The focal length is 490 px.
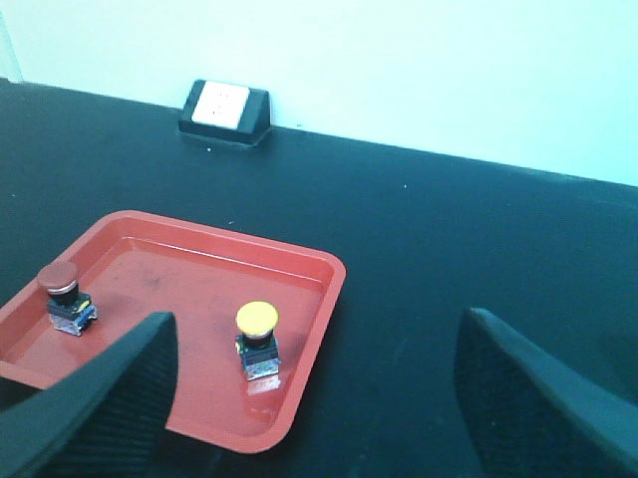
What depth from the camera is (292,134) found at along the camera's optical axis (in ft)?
3.042

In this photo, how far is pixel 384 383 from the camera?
0.499 metres

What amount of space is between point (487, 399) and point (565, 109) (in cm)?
78.1

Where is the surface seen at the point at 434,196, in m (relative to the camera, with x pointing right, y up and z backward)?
(0.181, 0.042, -0.780)

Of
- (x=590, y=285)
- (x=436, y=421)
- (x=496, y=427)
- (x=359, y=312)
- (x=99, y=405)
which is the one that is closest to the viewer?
(x=99, y=405)

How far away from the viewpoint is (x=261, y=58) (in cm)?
87.8

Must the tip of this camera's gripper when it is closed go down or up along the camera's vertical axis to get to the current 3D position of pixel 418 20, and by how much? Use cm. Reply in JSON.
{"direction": "up", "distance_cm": 34.2}

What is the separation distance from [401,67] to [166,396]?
776 mm

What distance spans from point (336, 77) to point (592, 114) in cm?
40.8

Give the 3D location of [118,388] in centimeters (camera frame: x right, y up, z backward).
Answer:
(-3.5, -2.9, -8.6)

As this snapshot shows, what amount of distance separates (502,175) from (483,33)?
0.766ft

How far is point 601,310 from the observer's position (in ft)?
1.947

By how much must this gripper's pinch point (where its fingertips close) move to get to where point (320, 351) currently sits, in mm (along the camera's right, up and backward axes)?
(1, -106, -404)

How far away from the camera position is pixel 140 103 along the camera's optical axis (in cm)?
100.2

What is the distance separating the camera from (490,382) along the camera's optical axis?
103 mm

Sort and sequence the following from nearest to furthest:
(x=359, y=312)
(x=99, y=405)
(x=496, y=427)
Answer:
(x=99, y=405), (x=496, y=427), (x=359, y=312)

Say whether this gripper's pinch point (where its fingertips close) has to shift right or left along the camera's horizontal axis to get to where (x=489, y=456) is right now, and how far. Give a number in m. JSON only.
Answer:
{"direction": "right", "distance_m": 0.036}

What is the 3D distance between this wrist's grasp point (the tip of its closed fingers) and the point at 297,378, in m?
0.373

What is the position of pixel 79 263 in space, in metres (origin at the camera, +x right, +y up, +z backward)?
(-0.287, -0.048, -0.596)

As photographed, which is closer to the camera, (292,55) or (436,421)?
(436,421)

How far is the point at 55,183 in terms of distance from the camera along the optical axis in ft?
2.499

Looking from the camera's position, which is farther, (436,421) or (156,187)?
(156,187)

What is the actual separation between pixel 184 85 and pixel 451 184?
0.549m

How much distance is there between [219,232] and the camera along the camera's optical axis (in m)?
0.603

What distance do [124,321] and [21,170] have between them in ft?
1.291

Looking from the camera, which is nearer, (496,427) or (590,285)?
(496,427)

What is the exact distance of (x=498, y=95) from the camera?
31.10 inches
